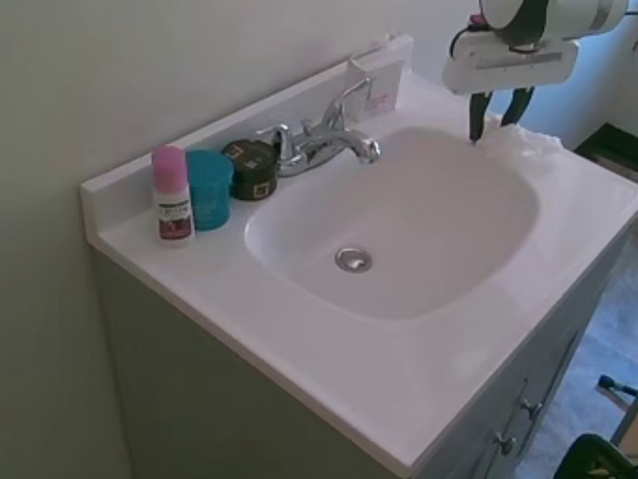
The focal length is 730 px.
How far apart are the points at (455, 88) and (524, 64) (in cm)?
10.6
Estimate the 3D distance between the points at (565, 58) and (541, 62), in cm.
4.0
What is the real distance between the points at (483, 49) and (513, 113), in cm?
14.6
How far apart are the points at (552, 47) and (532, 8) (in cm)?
21.9
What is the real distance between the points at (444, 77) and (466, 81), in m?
0.032
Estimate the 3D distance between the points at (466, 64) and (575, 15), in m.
0.180
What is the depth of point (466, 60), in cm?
96.2
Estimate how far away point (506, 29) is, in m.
0.814
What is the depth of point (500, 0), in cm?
80.4
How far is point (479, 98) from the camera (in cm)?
102.9
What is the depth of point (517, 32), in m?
0.811
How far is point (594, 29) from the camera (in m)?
0.852
